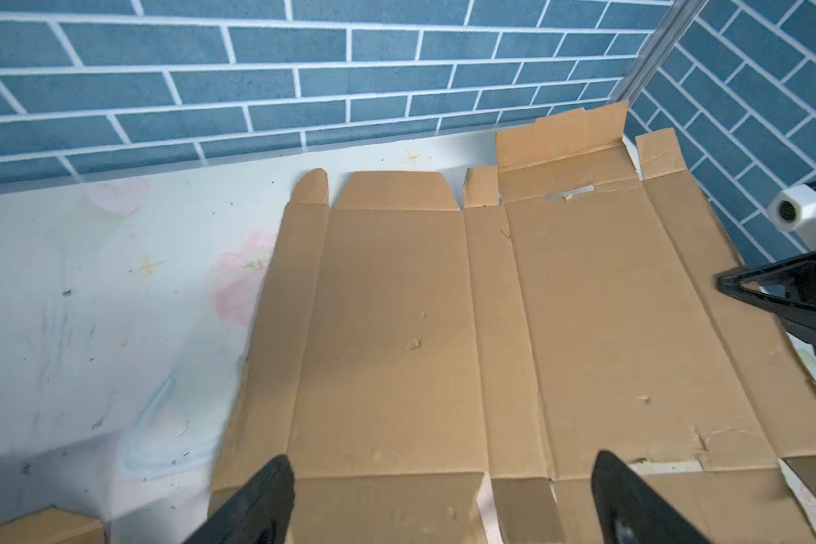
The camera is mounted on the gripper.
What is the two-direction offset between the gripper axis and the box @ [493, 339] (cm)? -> Move 5.6 centimeters right and 10.8 centimeters down.
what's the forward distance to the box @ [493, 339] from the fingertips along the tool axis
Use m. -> It's 0.198 meters.
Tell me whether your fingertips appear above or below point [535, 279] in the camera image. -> The fingertips appear below point [535, 279] in the camera image.
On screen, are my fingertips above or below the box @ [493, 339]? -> The fingertips appear below the box @ [493, 339] in the 2D image.
